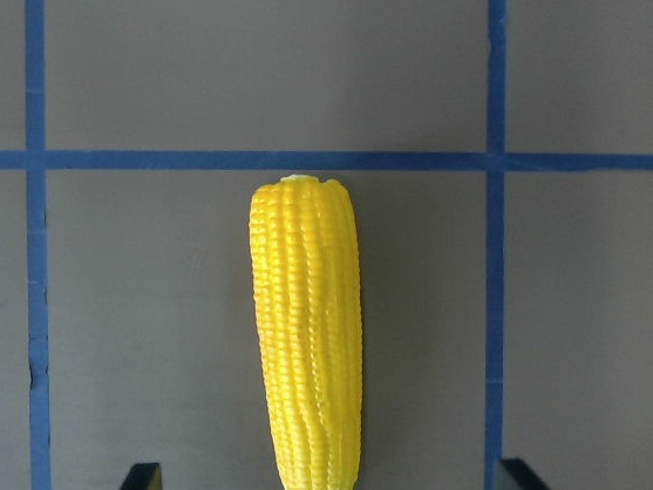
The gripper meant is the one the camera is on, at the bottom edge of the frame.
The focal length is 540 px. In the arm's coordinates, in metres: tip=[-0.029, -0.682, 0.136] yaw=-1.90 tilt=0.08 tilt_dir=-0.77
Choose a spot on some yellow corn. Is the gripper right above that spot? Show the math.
Yellow corn: pixel (303, 229)
Spot straight below the gripper: (302, 400)
Offset right in the picture: about 0.001 m
Offset up in the picture: about 0.077 m
Picture right, in the arm's axes = (cos(yaw), sin(yaw)) = (cos(-1.90), sin(-1.90)) = (-0.323, -0.946)
Picture up, in the arm's axes = (-sin(yaw), cos(yaw)) = (0.946, -0.323)
Move = offset right * picture right + offset up * picture up = 0.001 * (-0.323, -0.946) + 0.077 * (0.946, -0.323) = (0.073, -0.026) m
Goal = tip + move = (-0.029, -0.682) + (0.073, -0.026) = (0.044, -0.708) m
Distance to move = sqrt(0.073^2 + (-0.026)^2) = 0.077 m
Lined up (within 0.02 m)? 0.077 >= 0.02, so no
